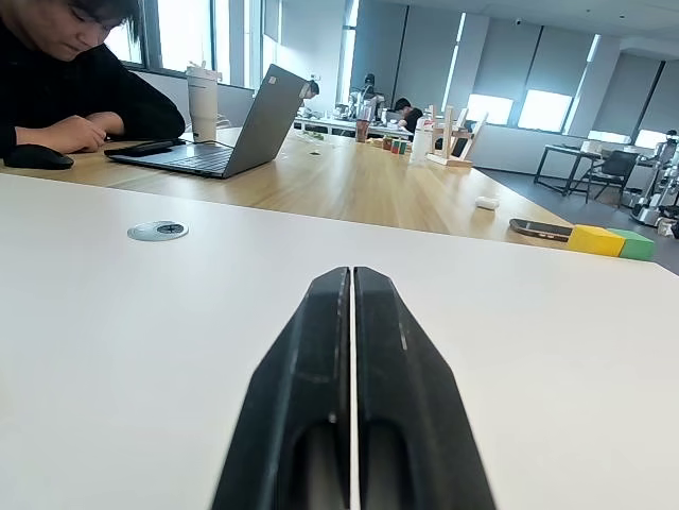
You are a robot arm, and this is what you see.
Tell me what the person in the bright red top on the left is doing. The person on the left is wearing black, not red, and is looking down with their hands on the table.
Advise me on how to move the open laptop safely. Close the lid gently, then lift it by the base.
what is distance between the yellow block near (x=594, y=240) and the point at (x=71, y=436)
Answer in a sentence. My estimate is 64.8 centimetres.
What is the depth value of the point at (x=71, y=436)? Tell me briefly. Somewhere near 15.1 centimetres.
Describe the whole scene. A black two-fingered gripper points out over a white tabletop in a bright, open office or lab. Beyond it is a long wooden table with a laptop, a tumbler, a wooden rack and other small items, and a person in black sits on the left looking down. Other people, equipment and windows with blinds are visible in the background.
